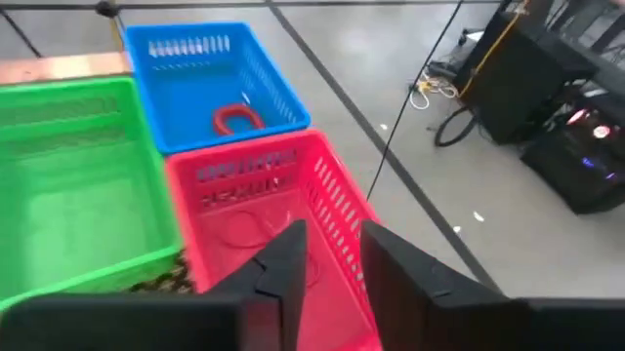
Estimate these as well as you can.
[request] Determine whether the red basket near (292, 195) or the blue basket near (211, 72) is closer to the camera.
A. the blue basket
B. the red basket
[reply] B
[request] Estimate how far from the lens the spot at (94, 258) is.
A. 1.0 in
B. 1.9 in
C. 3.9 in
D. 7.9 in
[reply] D
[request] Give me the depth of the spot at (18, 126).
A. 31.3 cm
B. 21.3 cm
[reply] B
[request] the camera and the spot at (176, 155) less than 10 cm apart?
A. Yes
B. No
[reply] B
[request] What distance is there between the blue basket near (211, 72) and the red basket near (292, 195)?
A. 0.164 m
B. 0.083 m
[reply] A
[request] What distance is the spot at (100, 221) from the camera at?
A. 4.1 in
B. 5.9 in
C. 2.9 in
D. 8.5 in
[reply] D
